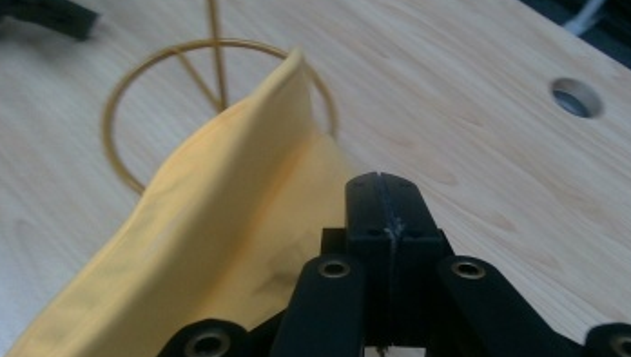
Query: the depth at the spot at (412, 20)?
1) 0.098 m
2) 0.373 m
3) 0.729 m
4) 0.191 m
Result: 2)
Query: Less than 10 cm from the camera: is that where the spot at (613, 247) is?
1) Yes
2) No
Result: 2)
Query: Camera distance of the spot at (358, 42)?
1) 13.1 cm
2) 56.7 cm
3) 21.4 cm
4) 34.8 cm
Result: 4)
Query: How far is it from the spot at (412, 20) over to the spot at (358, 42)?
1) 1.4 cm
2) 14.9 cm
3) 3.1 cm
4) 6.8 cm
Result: 4)
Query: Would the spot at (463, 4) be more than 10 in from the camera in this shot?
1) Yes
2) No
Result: 1)
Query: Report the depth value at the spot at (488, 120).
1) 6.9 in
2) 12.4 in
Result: 2)
